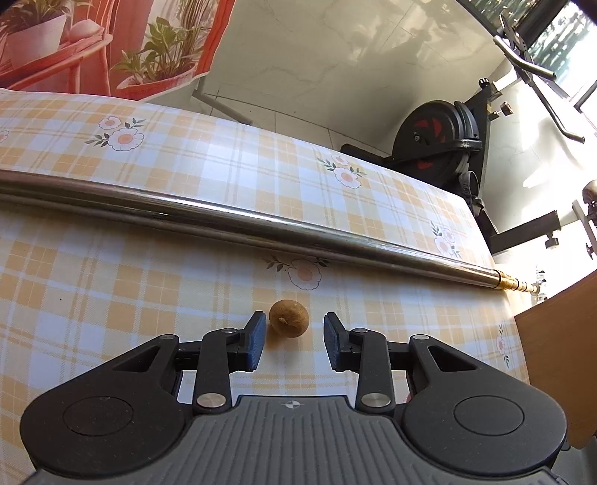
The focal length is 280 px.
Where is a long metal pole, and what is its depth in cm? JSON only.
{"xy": [92, 199], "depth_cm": 16.9}
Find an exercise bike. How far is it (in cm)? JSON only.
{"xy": [440, 147], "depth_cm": 96.7}
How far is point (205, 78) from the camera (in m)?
1.003
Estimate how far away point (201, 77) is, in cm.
95.4
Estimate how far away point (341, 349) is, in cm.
9.7
